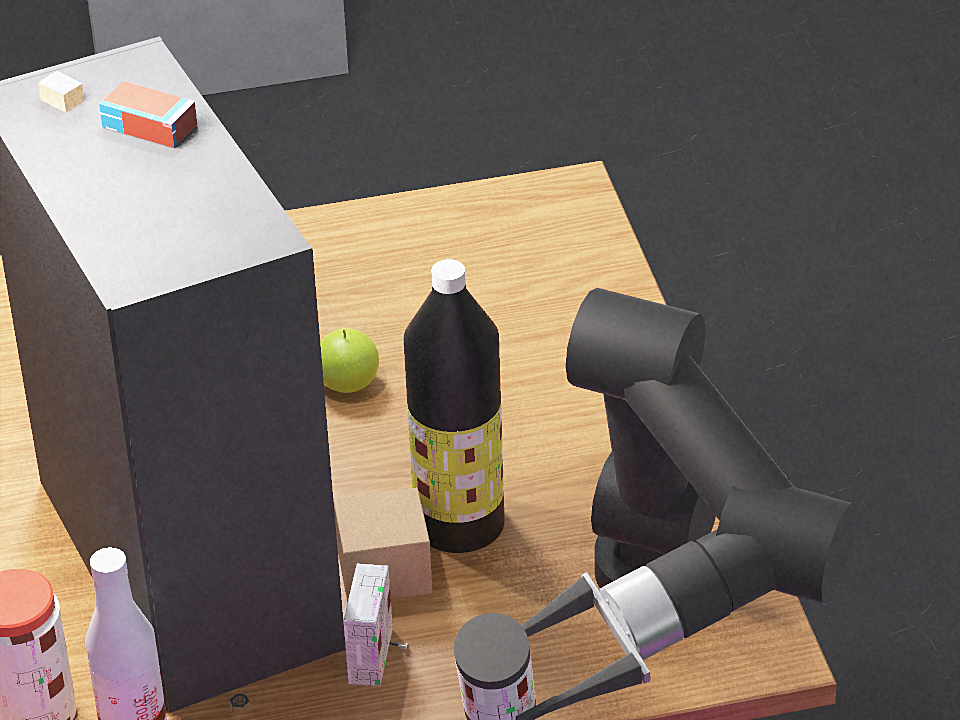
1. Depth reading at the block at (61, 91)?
That's 2.47 m.
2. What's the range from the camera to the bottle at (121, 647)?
It's roughly 2.42 m from the lens.
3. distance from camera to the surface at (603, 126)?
Close to 4.51 m.
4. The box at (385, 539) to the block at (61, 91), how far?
Estimated: 0.51 m.
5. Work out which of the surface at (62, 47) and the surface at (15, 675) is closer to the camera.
The surface at (15, 675), by the look of it.
